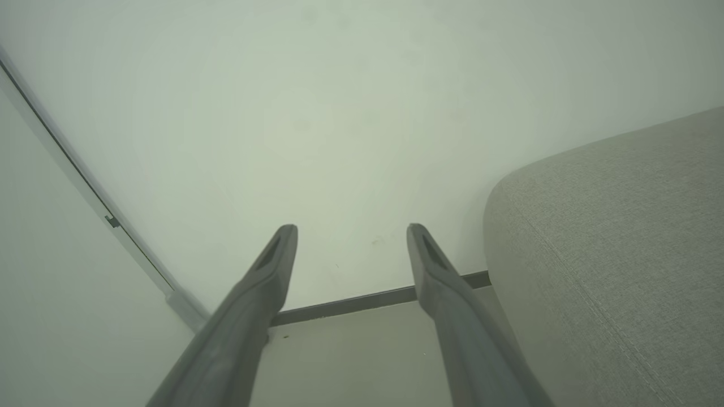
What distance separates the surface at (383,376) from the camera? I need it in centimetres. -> 60.0
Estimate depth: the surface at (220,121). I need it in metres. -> 0.562
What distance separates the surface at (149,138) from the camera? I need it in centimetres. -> 59.6
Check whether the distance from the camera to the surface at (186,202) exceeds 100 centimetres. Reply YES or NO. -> NO
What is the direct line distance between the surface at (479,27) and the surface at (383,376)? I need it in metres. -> 0.684
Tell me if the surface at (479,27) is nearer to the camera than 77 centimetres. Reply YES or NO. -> YES
